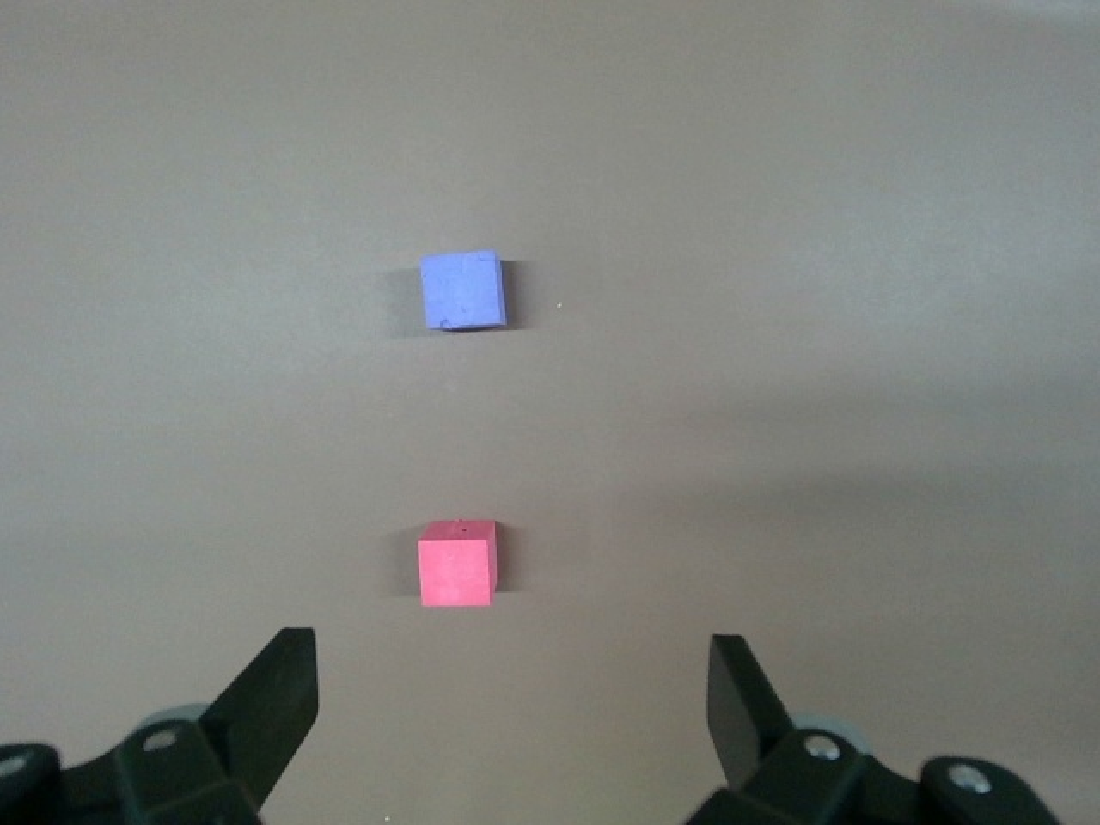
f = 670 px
[INFO] viewer distance to the purple cube at 464,291: 540 mm.
[INFO] grip width for the red cube at 458,566: 67 mm.
[INFO] real distance the red cube at 458,566 to the purple cube at 464,291: 231 mm.
